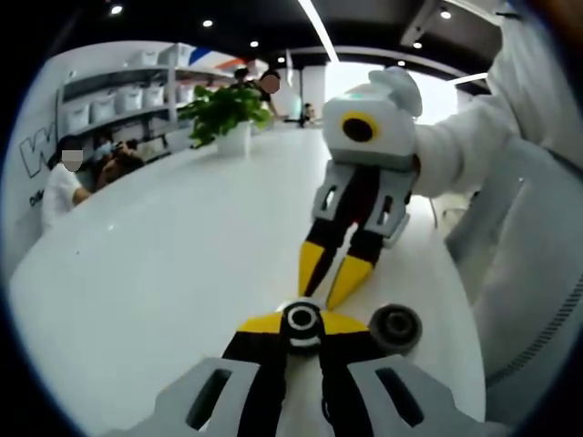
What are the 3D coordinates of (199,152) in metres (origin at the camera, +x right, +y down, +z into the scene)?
(-0.517, -0.372, 0.872)

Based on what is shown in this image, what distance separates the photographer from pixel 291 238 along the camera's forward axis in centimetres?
22.9

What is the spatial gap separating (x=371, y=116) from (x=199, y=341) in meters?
0.20

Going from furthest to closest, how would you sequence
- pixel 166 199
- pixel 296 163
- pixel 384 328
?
pixel 296 163 > pixel 166 199 > pixel 384 328

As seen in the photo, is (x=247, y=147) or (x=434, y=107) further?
(x=434, y=107)

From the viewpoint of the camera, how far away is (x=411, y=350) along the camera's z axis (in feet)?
0.34

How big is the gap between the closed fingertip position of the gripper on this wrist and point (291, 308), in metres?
0.02

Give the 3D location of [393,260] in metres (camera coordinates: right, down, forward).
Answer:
(0.104, 0.040, 0.190)

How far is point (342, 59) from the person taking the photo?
11.368ft

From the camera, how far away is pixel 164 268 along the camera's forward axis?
7.08 inches

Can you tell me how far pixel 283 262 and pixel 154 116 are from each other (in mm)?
2718

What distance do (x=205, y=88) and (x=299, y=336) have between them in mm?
812

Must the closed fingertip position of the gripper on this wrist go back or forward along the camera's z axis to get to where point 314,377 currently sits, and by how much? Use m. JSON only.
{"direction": "back", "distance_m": 0.019}

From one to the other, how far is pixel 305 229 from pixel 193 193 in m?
0.27

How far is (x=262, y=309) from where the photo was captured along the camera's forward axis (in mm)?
145

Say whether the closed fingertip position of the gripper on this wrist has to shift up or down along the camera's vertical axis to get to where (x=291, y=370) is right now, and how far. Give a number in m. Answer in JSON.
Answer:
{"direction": "down", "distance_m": 0.038}

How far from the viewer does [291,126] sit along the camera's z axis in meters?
1.81

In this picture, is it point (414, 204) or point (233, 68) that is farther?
point (233, 68)

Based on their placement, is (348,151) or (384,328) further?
(348,151)

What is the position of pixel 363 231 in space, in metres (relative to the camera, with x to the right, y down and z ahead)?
(0.049, 0.006, 0.139)

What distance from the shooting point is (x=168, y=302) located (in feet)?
0.46

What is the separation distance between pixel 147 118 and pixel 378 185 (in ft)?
9.04

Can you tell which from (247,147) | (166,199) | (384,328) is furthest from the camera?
(247,147)

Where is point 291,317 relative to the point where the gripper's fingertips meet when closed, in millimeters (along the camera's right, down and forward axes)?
(-8, 6, 7)

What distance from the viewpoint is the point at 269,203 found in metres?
0.31

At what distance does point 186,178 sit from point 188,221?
0.895 ft

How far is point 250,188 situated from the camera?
0.38 meters
